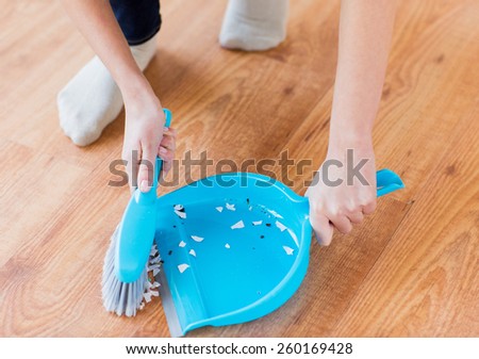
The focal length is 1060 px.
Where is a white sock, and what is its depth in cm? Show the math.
Position in the image: (95, 97)
Edges: (65, 133), (153, 36)
Size in the image = √((153 − 65)² + (133 − 36)²) = 131 px
Actual size ≈ 18.6 cm
Distance = focal length × actual size ÷ size in the image = 1060 × 18.6 ÷ 131 = 150.5 cm
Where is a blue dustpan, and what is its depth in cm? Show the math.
Position in the image: (234, 248)
Edges: (162, 291), (387, 169)
Size in the image = √((387 − 162)² + (291 − 169)²) = 256 px
Actual size ≈ 31.7 cm
Distance = focal length × actual size ÷ size in the image = 1060 × 31.7 ÷ 256 = 131.3 cm
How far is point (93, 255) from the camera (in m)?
1.34
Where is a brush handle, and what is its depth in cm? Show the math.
Position in the image: (138, 228)
Edges: (124, 281), (168, 111)
Size in the image = √((168 − 124)² + (281 − 111)²) = 176 px
Actual size ≈ 20.9 cm
Distance = focal length × actual size ÷ size in the image = 1060 × 20.9 ÷ 176 = 125.9 cm
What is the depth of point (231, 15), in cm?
165.0
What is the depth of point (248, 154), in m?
1.47
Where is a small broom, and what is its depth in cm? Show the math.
Position in the image: (133, 251)
Edges: (118, 313), (165, 109)
Size in the image = √((165 − 118)² + (313 − 109)²) = 209 px
Actual size ≈ 25.0 cm
Distance = focal length × actual size ÷ size in the image = 1060 × 25.0 ÷ 209 = 126.8 cm
